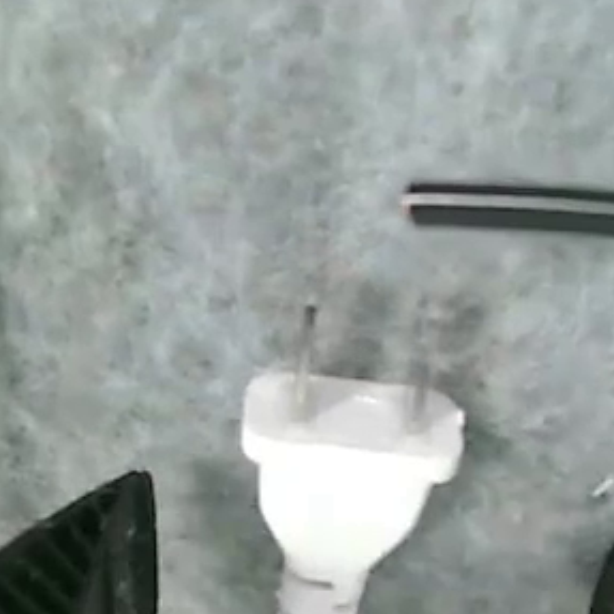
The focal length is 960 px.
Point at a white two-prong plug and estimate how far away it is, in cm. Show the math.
Location: (349, 452)
Endpoints: (244, 451), (397, 545)
Size in the image = sqrt((397 - 244)^2 + (545 - 451)^2) = 180 px
Physical size: about 2.2 cm
Depth = focal length * physical size / size in the image = 960 * 2.2 / 180 = 11.7 cm
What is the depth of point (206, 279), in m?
0.114
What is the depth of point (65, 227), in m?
0.116
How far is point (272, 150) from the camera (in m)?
0.105
